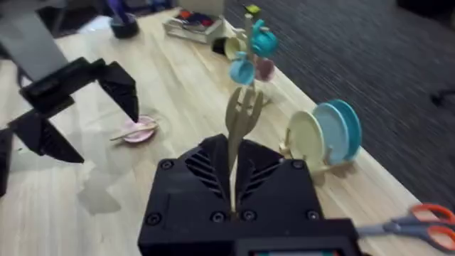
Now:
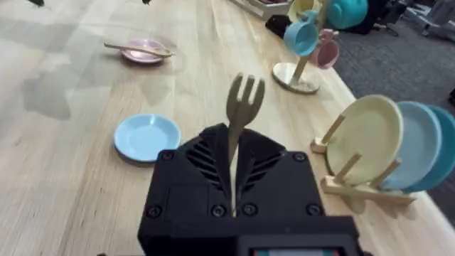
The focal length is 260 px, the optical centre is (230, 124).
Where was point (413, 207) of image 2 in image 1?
[355, 163]
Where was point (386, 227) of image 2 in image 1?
[340, 187]
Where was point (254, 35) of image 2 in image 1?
[207, 65]
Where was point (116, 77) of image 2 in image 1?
[131, 160]
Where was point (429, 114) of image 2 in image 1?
[336, 110]
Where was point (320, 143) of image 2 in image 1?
[284, 147]
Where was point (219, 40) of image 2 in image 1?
[184, 86]
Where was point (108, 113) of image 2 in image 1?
[142, 192]
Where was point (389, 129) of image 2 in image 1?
[315, 133]
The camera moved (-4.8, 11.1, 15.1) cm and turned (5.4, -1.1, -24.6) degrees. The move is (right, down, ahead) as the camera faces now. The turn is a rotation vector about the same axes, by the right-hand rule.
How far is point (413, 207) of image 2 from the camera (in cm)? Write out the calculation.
Same point in image 1: (355, 163)
Lens distortion: small
Without the rotation = (355, 163) rotated by (-5.4, 1.1, 24.6) degrees = (331, 240)
Disparity in x = 331 - 413 = -82 px
Pixels from centre = 331 - 230 = 101 px
Depth = (focal length * move right - pixels from centre * move ahead) / disparity = (260 * (-4.8) - 101 * 15.1) / (-82) = (-1248 - 1525.1) / (-82) = -2773.1 / (-82) = 33.8 cm
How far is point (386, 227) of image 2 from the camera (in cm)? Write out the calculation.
Same point in image 1: (340, 187)
Lens distortion: small
Without the rotation = (340, 187) rotated by (-5.4, 1.1, 24.6) degrees = (307, 257)
Disparity in x = 307 - 386 = -79 px
Pixels from centre = 307 - 230 = 77 px
Depth = (focal length * move right - pixels from centre * move ahead) / disparity = (260 * (-4.8) - 77 * 15.1) / (-79) = (-1248 - 1162.7) / (-79) = -2410.7 / (-79) = 30.5 cm
